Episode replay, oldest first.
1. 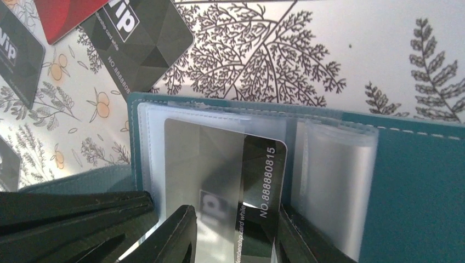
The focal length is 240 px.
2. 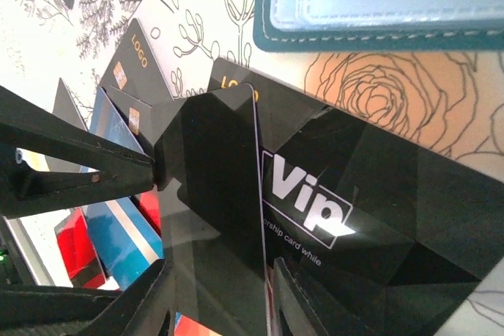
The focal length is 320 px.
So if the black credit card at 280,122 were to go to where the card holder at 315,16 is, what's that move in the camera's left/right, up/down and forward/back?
0.3 cm right, 1.9 cm up, 2.3 cm back
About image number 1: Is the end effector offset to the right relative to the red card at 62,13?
yes
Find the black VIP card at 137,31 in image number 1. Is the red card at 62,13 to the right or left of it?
left
